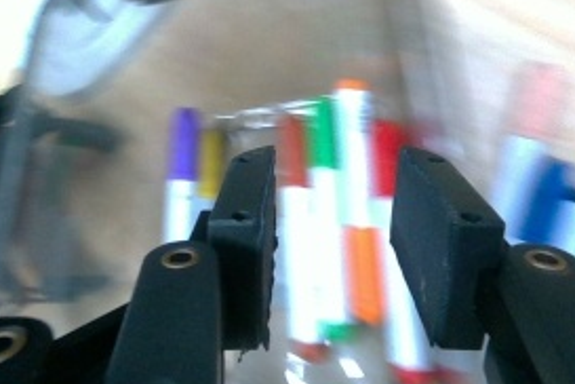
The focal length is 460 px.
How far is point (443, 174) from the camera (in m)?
0.089
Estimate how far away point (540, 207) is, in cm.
22.1
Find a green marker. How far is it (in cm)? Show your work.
Position in the image: (338, 325)
Edges: (314, 105), (339, 340)
Size in the image = √((339 - 314)² + (340 - 105)²) = 236 px
True size ≈ 13.0 cm
Depth = focal length · true size / size in the image = 460 · 13.0 / 236 = 25.3 cm
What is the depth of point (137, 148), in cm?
32.0
